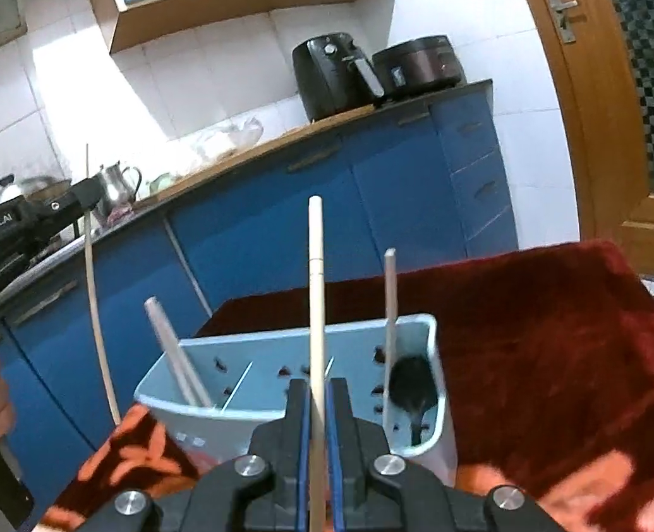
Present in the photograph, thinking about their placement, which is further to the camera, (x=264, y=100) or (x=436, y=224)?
(x=264, y=100)

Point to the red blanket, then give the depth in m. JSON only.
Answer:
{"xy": [598, 359], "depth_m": 0.236}

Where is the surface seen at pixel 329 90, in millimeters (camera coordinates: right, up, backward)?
(11, 545, -1121)

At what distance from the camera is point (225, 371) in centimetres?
26.5

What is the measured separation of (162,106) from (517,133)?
126.2cm

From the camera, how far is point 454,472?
21.2 centimetres

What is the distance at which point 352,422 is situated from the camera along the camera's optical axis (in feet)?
0.311

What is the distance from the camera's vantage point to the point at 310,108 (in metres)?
1.227

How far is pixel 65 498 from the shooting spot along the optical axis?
11.13 inches

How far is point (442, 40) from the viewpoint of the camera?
1178mm

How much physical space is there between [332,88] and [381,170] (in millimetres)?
342

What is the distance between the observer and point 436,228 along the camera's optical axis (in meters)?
1.169

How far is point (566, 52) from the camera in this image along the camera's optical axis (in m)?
0.963

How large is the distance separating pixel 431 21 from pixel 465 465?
5.128 feet

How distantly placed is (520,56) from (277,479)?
1.480m

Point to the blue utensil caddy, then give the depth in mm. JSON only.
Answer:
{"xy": [266, 388], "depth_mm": 256}

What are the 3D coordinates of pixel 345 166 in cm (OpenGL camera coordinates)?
(4.6, 24.7, -93.7)

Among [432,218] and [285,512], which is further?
[432,218]
